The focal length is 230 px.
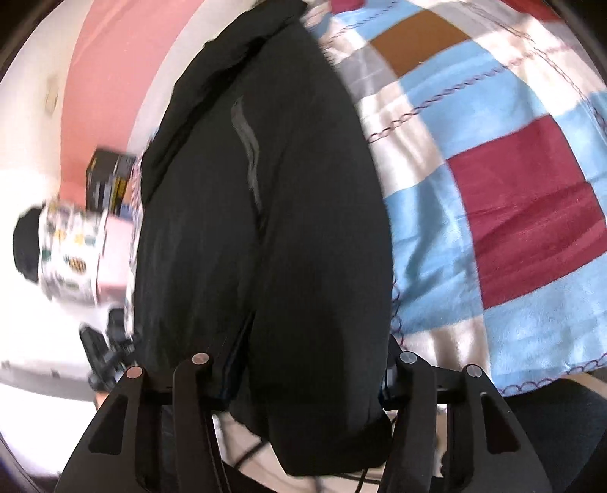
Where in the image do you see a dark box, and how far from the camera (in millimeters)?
[110,178], 830 millimeters

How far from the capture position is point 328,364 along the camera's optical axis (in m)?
0.078

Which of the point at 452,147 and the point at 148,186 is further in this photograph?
the point at 148,186

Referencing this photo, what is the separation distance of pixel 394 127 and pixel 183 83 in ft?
1.160

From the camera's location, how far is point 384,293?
0.256 ft

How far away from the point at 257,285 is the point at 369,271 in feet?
0.215

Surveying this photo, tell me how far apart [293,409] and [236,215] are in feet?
0.411

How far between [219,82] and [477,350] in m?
0.379

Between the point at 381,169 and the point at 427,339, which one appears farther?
the point at 381,169

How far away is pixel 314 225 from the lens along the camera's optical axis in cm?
9.6

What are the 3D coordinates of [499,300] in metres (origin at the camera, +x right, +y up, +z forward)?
(0.075, -0.017, 0.065)

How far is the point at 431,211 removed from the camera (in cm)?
9.2

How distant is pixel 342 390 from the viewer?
0.071m

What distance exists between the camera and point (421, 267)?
93 millimetres

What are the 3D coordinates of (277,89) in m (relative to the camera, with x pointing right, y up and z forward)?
(-0.020, 0.136, 0.155)

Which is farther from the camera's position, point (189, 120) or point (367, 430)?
point (189, 120)

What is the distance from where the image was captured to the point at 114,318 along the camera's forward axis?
35.07 inches

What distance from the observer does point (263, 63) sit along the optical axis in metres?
0.180
